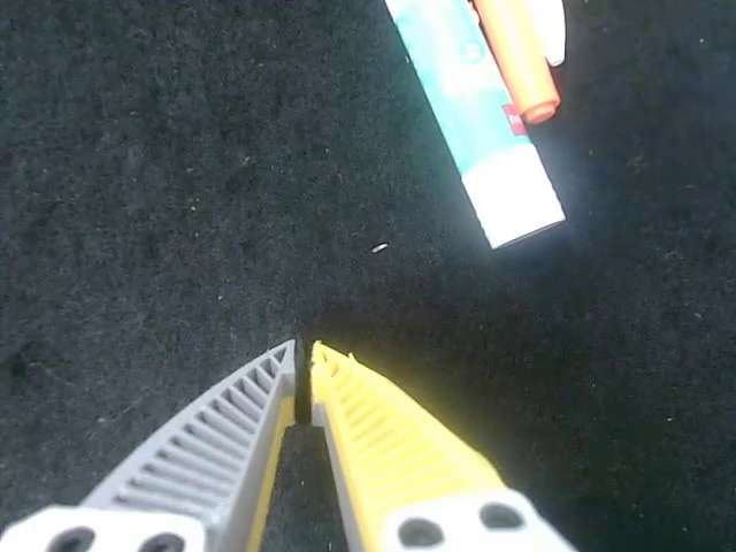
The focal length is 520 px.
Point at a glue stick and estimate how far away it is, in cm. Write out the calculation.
Pixel: (512, 196)
Edge pixels: (439, 125), (509, 95)
Apparent size = √((509 − 439)² + (125 − 95)²) = 76 px
Physical size ≈ 1.9 cm
Distance = focal length × physical size / apparent size = 520 × 1.9 / 76 = 13.0 cm
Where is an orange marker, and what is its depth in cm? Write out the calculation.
Pixel: (512, 35)
Edge pixels: (498, 65), (541, 47)
Apparent size = √((541 − 498)² + (65 − 47)²) = 47 px
Physical size ≈ 1.3 cm
Distance = focal length × physical size / apparent size = 520 × 1.3 / 47 = 14.4 cm
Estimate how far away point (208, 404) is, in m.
0.103
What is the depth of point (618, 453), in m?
0.136
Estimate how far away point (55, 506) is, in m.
0.132
